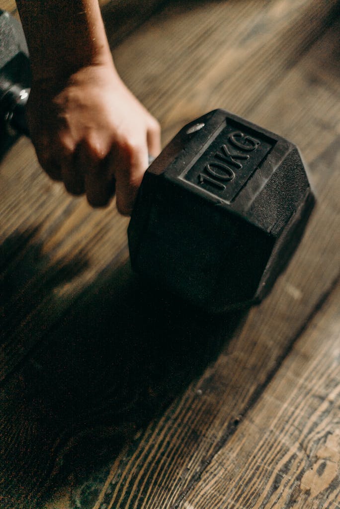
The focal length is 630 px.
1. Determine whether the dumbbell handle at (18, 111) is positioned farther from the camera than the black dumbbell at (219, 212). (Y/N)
Y
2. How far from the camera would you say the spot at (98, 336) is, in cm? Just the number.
44.9
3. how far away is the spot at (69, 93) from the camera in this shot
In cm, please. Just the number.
42.7
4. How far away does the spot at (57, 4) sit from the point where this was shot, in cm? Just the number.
41.2
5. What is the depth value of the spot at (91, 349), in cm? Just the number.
44.4
